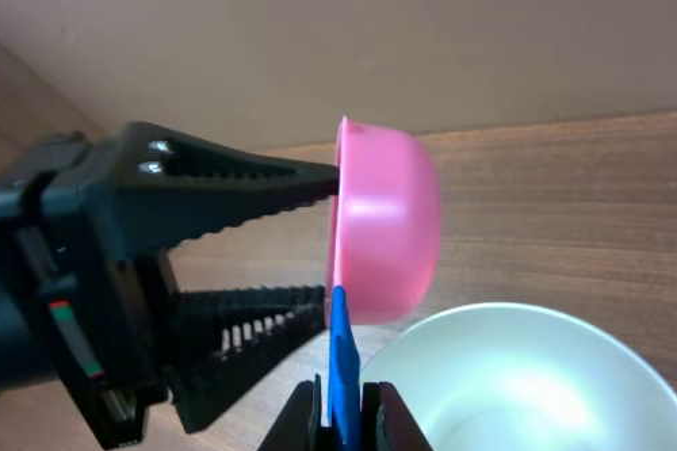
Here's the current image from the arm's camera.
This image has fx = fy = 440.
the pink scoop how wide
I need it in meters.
0.03 metres
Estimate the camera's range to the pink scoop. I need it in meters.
0.13 metres
